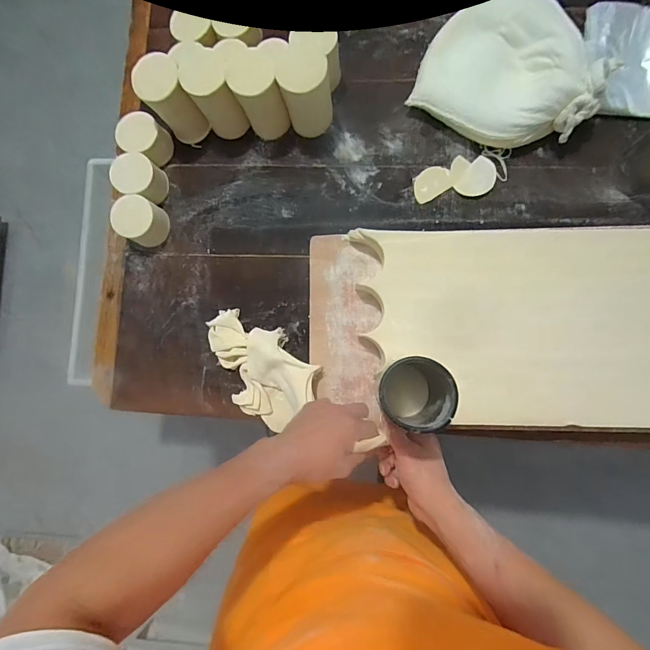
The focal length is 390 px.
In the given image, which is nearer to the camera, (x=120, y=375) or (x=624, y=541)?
(x=120, y=375)

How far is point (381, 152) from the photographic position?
649 mm

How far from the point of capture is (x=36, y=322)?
1645 millimetres

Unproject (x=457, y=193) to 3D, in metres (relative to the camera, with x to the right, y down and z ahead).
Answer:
(0.213, -0.211, 0.623)

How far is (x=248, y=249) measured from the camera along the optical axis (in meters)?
0.657

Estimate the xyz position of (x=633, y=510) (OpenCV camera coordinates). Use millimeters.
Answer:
(1006, 603, 1261)

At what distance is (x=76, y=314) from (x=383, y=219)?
706 mm

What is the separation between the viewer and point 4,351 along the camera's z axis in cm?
159.9

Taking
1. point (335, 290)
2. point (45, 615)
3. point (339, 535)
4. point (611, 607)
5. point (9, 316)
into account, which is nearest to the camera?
point (45, 615)

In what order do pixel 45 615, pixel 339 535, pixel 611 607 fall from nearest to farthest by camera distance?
1. pixel 45 615
2. pixel 339 535
3. pixel 611 607

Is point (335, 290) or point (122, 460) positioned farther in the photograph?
point (122, 460)

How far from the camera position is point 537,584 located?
14.60 inches

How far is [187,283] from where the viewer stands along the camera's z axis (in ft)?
2.171

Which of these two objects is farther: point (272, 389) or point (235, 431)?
point (235, 431)

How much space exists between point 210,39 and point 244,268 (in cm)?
39.1

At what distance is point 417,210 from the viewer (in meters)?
0.630

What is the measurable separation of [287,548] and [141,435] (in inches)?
44.16

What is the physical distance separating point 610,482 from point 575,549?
260 millimetres

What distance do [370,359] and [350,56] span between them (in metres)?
0.527

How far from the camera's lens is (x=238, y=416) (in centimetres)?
64.1

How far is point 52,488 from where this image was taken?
156.1cm

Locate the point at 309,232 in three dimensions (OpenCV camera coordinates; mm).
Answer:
(-25, -154, 646)

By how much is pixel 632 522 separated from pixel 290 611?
141.0 cm
